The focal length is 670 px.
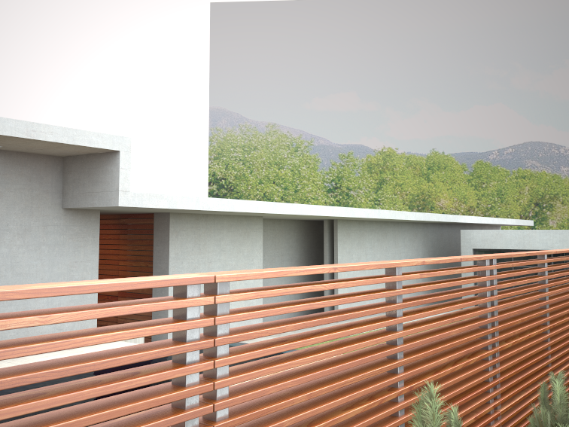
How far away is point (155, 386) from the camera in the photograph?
2.64 m

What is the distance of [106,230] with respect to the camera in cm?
1553

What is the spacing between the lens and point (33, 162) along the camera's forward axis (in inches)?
441

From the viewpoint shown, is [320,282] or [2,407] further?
[320,282]

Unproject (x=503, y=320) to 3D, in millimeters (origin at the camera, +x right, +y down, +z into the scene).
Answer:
(1975, 962, 6204)

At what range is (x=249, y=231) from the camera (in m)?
16.2

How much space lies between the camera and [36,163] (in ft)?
36.9

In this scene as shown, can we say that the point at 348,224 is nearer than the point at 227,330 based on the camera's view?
No

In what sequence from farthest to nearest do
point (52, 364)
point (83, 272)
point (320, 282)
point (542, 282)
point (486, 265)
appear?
point (83, 272) → point (542, 282) → point (486, 265) → point (320, 282) → point (52, 364)

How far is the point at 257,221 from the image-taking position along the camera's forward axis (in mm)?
16485

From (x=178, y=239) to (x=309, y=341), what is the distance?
36.4 ft

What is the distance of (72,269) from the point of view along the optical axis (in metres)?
11.9

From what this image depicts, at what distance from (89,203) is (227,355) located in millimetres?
8978

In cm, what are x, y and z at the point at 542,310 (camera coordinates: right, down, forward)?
(264, 99, 704)

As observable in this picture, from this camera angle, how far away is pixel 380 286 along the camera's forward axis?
863 inches

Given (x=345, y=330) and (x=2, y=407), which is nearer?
(x=2, y=407)

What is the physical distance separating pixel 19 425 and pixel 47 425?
3.3 inches

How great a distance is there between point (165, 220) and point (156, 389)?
1162cm

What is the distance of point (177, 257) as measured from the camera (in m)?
14.1

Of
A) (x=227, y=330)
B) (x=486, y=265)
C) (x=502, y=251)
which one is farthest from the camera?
(x=502, y=251)

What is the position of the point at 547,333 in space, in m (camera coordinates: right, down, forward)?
(2.74, 1.25, 7.19)

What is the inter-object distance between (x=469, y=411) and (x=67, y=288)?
12.6ft

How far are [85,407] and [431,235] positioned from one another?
2405 cm
